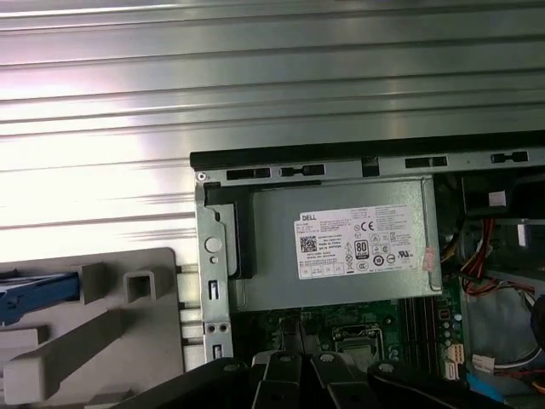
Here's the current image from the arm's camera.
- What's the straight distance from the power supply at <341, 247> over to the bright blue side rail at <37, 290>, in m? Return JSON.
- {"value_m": 0.241}
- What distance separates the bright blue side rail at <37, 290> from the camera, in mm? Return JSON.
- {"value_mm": 267}
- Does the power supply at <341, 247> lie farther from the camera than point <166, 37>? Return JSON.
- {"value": false}
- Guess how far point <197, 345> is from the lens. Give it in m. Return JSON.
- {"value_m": 0.367}
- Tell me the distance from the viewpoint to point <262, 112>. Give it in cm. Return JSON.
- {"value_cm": 37.8}
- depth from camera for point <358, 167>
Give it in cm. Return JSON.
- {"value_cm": 20.9}
